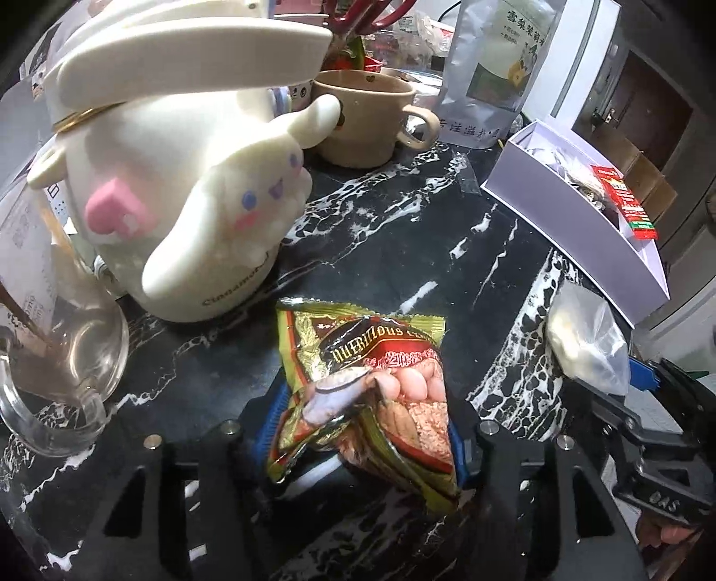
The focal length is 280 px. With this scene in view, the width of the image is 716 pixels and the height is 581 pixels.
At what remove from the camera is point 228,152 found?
0.200 ft

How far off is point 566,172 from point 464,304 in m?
0.282

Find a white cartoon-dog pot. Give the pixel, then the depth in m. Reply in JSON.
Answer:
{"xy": [179, 201], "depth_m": 0.060}

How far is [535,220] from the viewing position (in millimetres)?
205

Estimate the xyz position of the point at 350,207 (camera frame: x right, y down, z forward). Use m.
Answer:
(-0.004, -0.068, 0.190)

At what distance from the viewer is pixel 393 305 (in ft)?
0.503

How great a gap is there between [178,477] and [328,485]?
0.217ft

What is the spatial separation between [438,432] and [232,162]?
9.7 cm

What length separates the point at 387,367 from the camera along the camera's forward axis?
0.282 ft

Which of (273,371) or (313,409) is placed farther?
(273,371)

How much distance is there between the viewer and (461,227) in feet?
0.643

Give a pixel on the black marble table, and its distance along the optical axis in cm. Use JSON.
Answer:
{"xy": [403, 250], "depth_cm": 17.5}

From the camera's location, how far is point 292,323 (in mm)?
112

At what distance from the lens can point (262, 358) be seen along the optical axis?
129 mm

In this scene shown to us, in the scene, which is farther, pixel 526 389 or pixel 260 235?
pixel 526 389

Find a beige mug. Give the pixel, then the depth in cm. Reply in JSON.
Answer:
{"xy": [363, 116], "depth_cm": 16.6}

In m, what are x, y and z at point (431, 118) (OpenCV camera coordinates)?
(0.055, -0.135, 0.164)

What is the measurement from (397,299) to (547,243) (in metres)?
0.170

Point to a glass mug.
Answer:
(58,367)

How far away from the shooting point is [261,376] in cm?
12.4

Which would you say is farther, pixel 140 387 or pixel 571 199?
pixel 571 199
